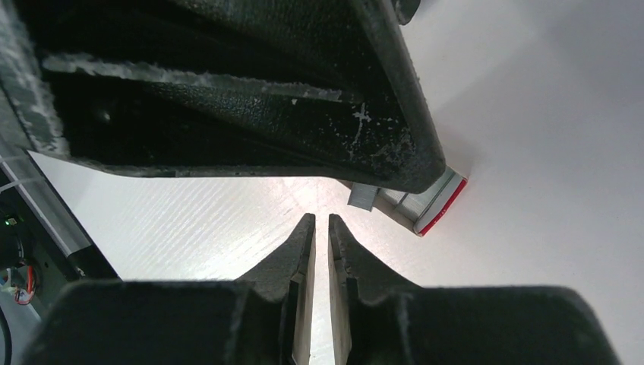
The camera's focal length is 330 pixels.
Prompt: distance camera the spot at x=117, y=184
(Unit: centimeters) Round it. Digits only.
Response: 26

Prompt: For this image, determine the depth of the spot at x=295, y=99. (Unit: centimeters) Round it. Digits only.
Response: 6

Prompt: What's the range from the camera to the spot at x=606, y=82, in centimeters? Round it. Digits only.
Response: 13

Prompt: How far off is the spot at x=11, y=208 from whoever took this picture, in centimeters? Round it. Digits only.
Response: 31

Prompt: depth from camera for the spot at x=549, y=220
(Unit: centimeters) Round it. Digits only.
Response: 15

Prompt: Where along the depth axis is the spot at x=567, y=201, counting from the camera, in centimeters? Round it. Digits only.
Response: 14

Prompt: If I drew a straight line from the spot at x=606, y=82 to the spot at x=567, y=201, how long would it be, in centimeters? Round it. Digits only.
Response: 5

